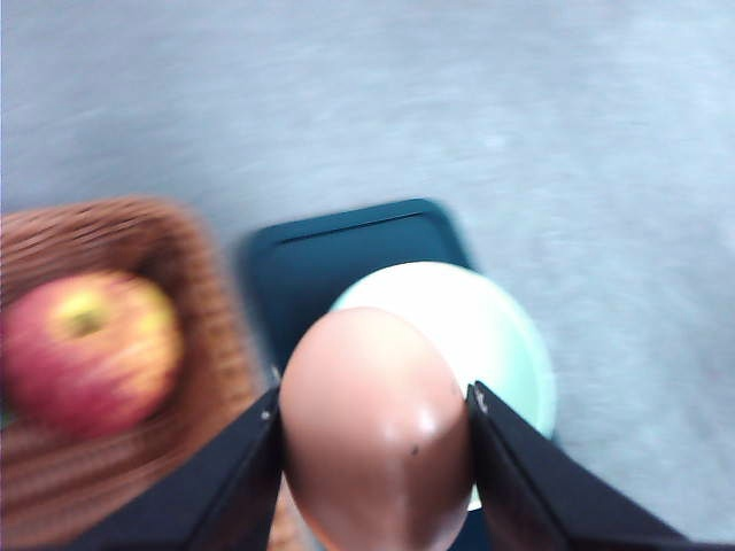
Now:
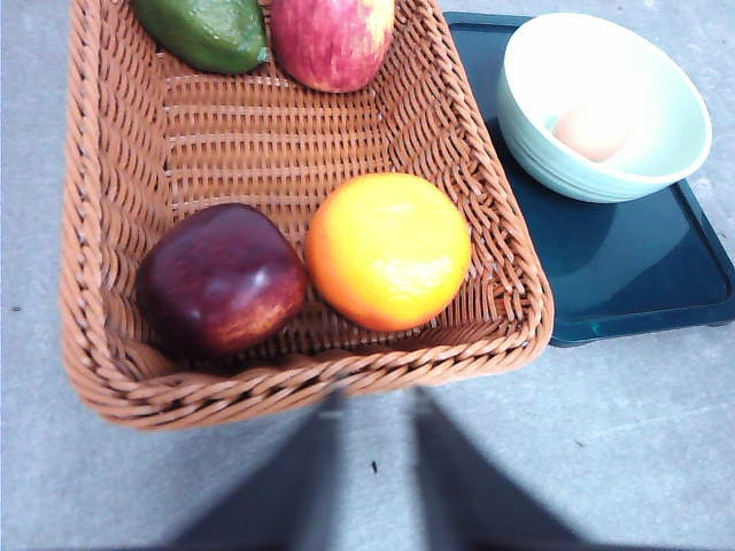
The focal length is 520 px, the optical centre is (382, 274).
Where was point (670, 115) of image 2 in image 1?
[505, 356]
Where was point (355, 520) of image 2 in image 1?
out of view
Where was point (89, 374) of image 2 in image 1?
out of view
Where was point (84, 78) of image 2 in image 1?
out of view
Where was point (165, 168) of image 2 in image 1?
out of view
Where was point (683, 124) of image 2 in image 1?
[518, 374]
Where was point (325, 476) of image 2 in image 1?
on the gripper
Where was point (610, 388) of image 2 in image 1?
out of view
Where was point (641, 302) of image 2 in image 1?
out of view
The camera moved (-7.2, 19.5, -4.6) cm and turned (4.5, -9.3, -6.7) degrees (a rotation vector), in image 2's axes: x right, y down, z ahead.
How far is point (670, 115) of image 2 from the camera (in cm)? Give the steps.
In image 1: (505, 356)
Lens distortion: small
With the camera's turn undone = (505, 356) rotated by (-4.5, 9.3, 6.7) degrees = (587, 424)
Parallax in y = 424 - 115 = 309 px
Pixels from centre = 424 - 274 = 150 px
Depth = (focal length * move down - pixels from centre * move ahead) / parallax = (520 * 19.5 - 150 * (-4.6)) / 309 = (10140 - (-690)) / 309 = 10830 / 309 = 35.0 cm
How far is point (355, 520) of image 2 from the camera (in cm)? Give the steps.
In image 1: out of view, so can't triangulate
Depth by eye ≈ 23.4 cm
